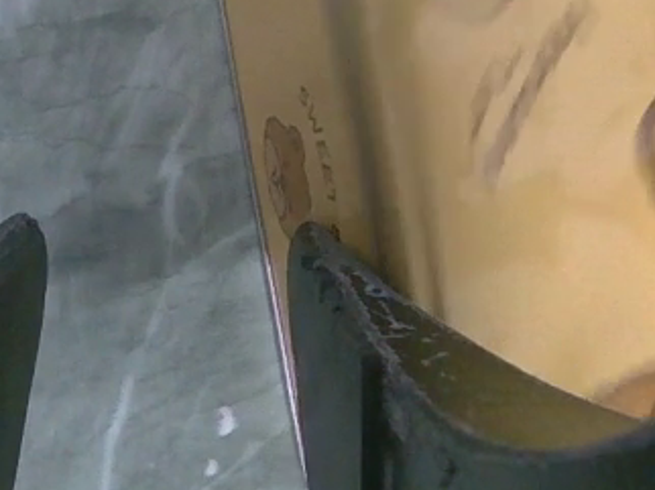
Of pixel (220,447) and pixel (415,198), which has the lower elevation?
It's pixel (220,447).
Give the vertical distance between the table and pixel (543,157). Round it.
It's 6 centimeters up.
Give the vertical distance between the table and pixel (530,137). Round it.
It's 6 centimeters up.
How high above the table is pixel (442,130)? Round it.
It's 6 centimeters up.
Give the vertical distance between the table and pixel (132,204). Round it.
It's 0 centimeters up.
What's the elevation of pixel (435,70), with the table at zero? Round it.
Its height is 6 centimeters.
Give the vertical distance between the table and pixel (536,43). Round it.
It's 6 centimeters up.
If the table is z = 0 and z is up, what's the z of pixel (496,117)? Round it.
It's 6 centimeters up.
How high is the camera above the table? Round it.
The camera is at 16 centimeters.
